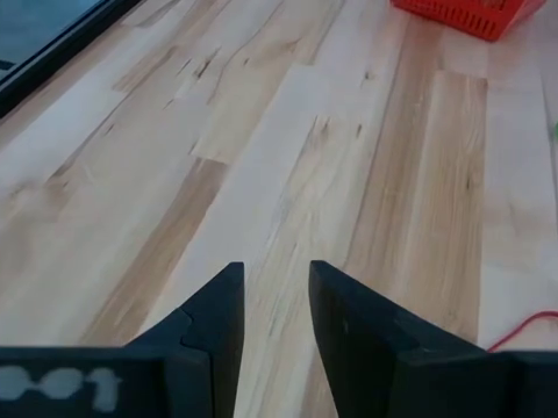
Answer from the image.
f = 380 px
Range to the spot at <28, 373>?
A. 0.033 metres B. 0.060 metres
A
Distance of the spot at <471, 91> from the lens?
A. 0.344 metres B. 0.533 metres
A
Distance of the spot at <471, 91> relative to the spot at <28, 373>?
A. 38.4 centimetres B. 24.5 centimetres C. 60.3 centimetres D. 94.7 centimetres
A
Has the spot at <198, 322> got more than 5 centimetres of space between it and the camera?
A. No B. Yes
B
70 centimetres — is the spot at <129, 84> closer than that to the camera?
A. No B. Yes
B
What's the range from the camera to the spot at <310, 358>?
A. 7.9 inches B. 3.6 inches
A
